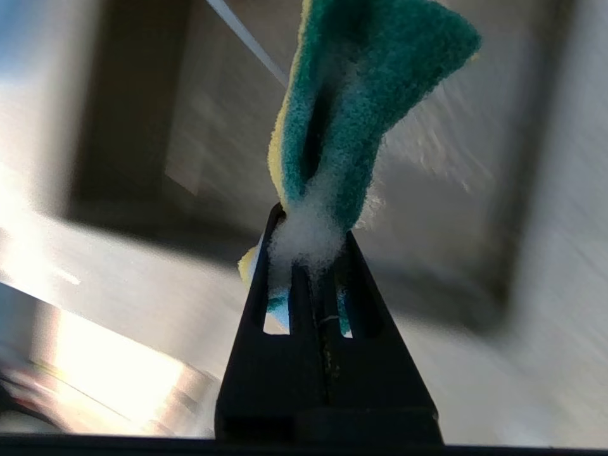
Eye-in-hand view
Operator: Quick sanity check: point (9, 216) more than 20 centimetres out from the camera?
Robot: yes
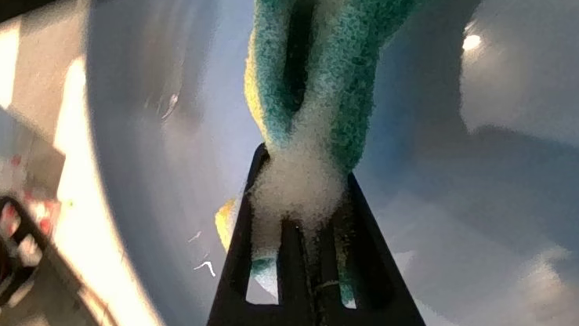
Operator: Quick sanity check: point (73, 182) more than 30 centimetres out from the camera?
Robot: yes
